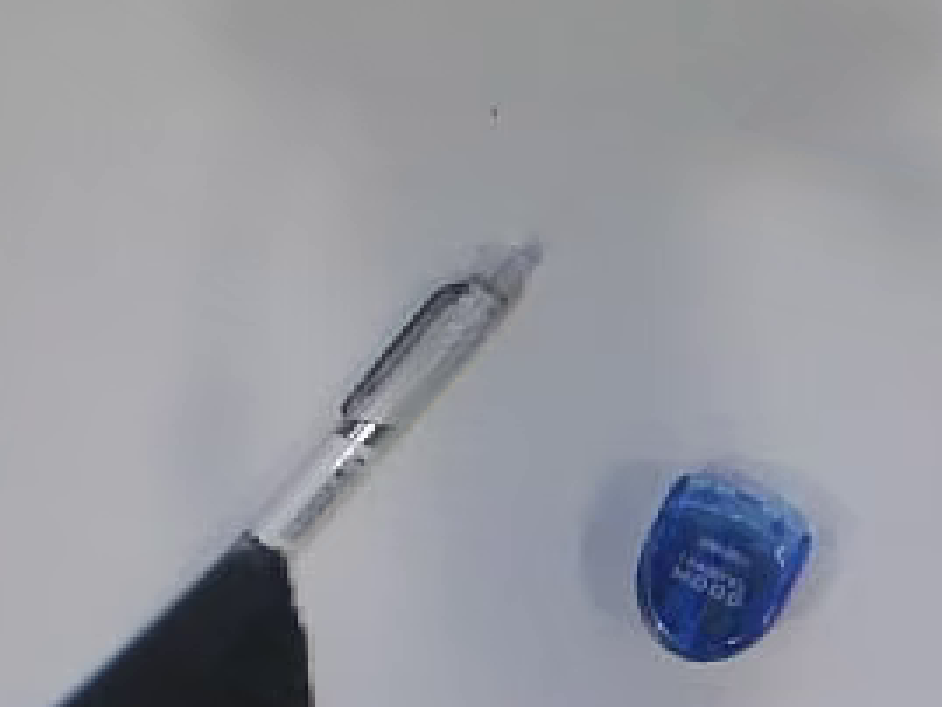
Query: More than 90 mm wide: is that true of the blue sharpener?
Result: no
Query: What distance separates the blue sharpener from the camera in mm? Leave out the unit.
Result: 400
